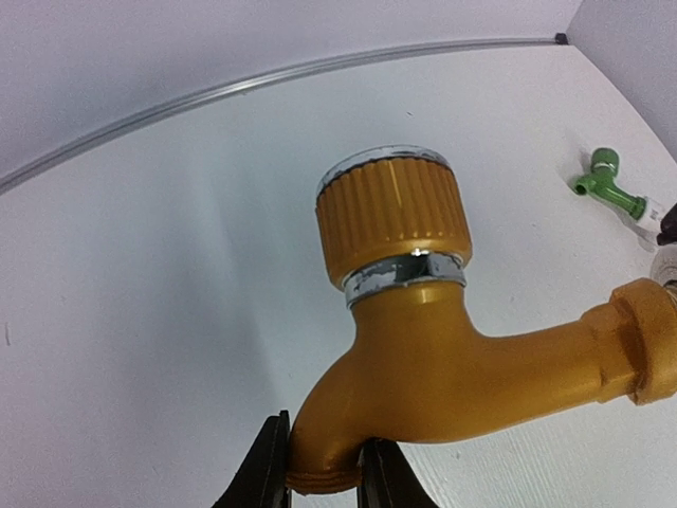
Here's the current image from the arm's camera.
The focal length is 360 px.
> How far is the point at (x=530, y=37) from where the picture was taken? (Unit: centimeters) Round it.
52 cm
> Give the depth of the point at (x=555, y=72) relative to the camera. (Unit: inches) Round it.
18 in
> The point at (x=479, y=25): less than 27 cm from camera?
No
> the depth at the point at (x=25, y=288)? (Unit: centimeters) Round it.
27 cm
